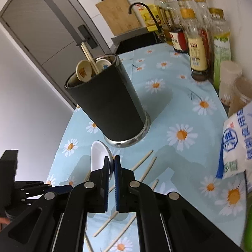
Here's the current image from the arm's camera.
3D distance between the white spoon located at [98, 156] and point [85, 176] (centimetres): 16
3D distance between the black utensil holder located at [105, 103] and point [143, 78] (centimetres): 26
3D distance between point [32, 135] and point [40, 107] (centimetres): 37
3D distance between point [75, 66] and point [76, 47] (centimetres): 24
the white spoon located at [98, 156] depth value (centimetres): 13
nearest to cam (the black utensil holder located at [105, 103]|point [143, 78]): black utensil holder located at [105, 103]
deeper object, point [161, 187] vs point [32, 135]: point [32, 135]
